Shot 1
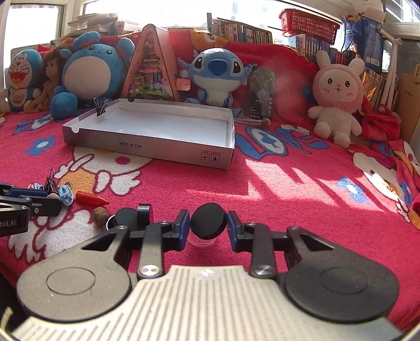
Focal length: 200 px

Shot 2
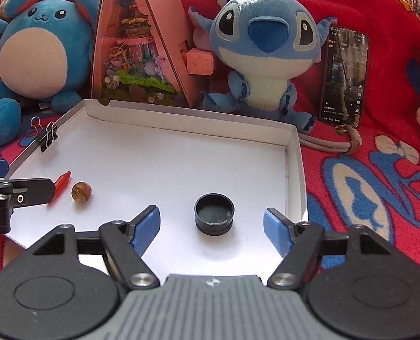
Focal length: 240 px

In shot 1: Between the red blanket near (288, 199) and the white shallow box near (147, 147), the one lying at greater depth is the white shallow box.
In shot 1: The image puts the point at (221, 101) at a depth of 19.3 inches.
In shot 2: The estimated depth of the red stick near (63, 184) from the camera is 8.9 inches.
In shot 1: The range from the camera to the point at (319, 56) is 19.4 inches.
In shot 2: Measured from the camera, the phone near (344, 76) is 12.6 inches away.
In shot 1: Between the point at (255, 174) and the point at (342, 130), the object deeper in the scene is the point at (342, 130).
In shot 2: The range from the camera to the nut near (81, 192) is 8.3 inches.
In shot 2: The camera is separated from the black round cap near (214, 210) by 8.3 inches.
